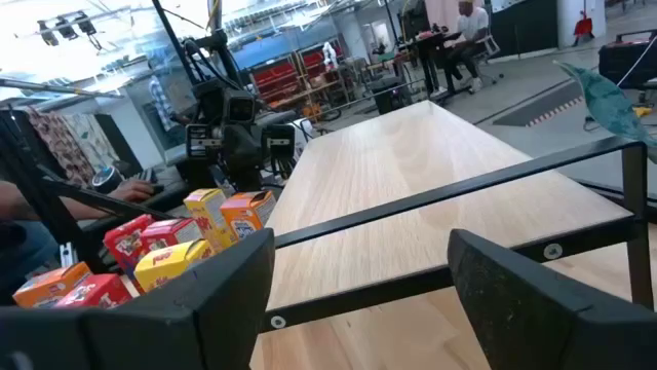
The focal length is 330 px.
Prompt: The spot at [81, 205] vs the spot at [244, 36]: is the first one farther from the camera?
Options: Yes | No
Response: No

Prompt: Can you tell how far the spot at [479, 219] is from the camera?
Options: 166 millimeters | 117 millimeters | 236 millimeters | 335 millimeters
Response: 166 millimeters

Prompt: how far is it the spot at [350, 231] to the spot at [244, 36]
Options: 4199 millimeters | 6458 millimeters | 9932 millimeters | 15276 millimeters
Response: 4199 millimeters

